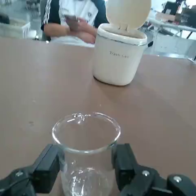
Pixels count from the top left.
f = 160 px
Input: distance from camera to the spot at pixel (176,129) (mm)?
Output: 336
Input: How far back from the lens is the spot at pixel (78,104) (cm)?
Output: 35.1
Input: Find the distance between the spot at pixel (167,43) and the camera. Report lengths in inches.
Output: 96.4
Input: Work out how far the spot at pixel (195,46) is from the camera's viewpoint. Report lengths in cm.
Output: 241.6
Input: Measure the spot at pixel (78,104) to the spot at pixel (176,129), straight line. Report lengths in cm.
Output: 21.9
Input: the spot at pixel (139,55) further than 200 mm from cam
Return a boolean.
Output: True
